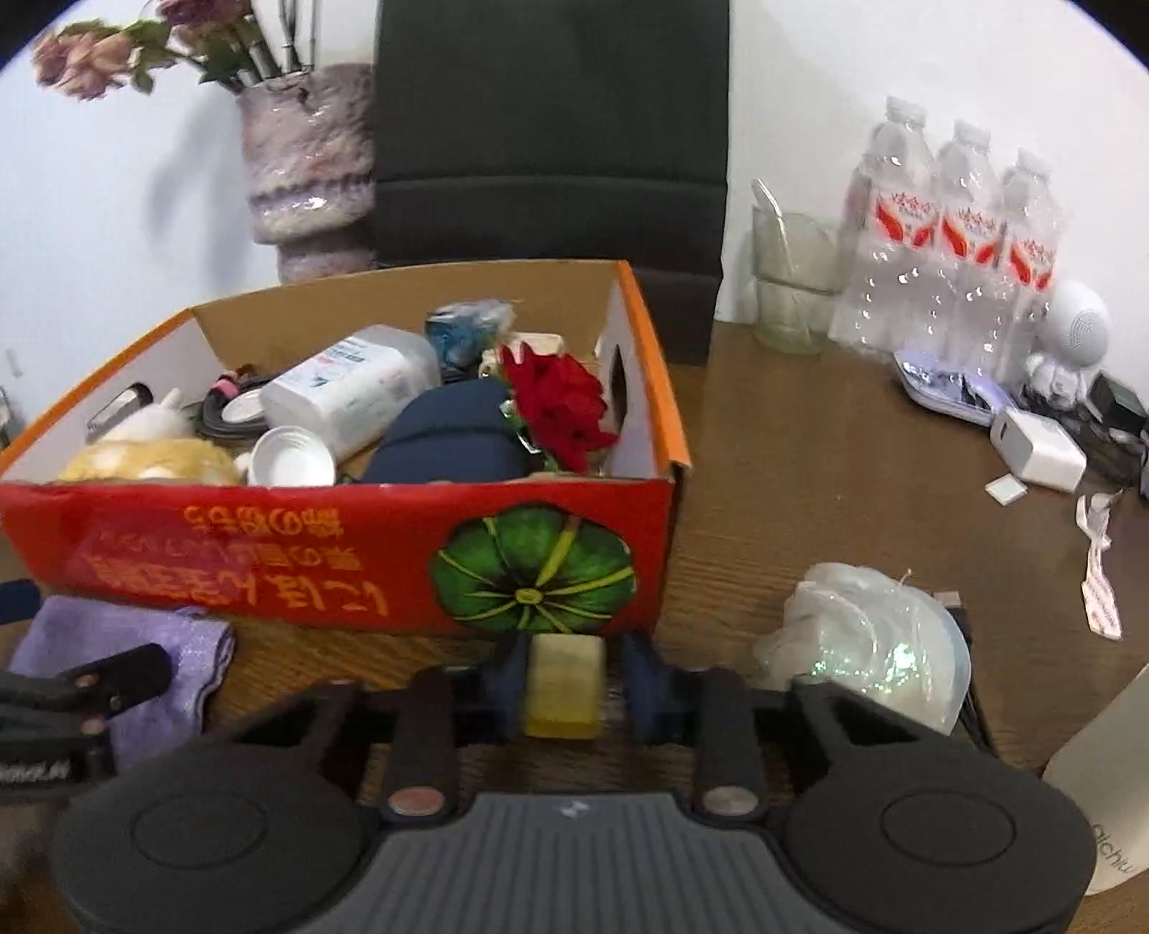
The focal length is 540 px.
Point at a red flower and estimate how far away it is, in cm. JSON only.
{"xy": [560, 403], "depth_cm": 19.8}
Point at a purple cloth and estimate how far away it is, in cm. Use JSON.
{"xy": [177, 711], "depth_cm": 13.6}
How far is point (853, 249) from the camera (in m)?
0.337
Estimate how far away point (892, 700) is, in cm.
10.2
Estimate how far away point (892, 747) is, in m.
0.061
